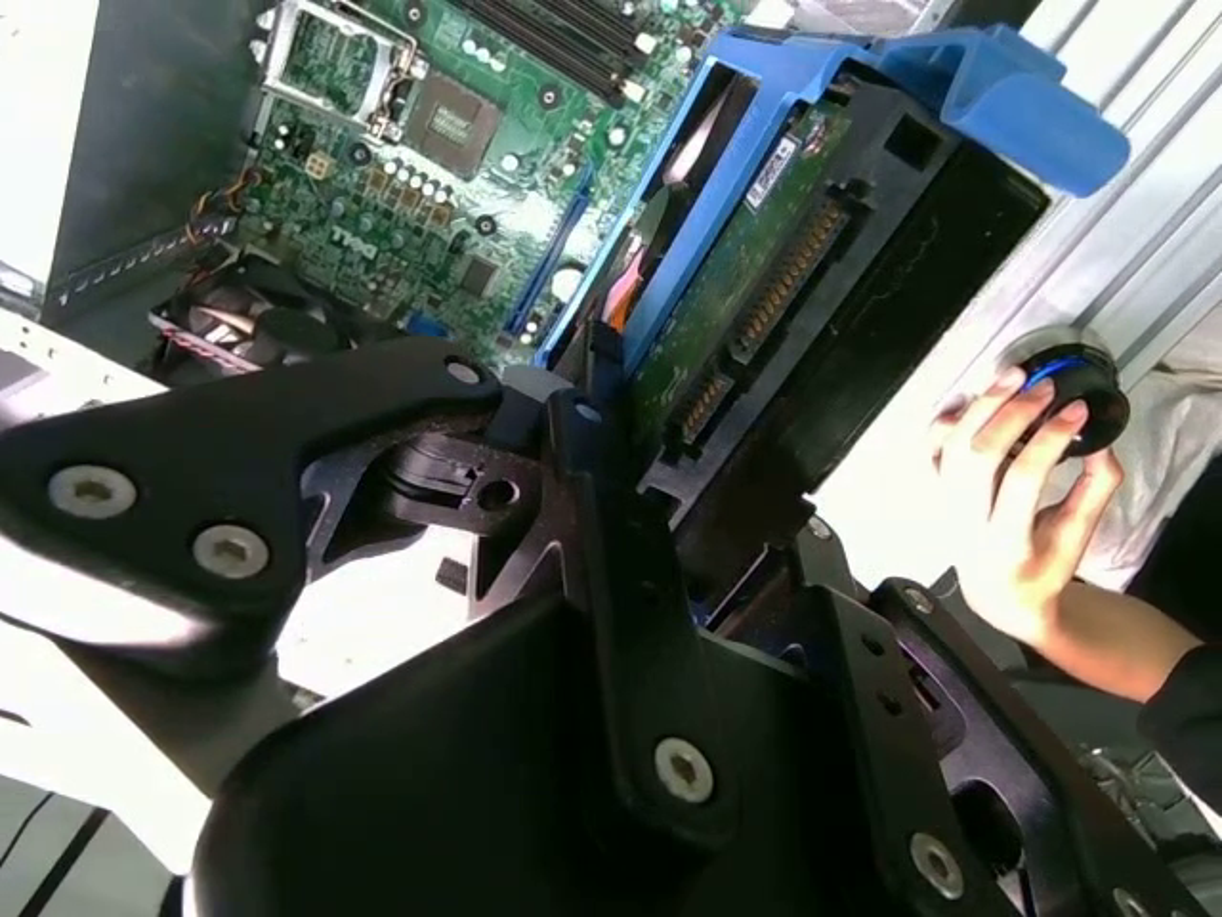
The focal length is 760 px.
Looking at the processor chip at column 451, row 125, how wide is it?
Around 4.2 cm, I'd say.
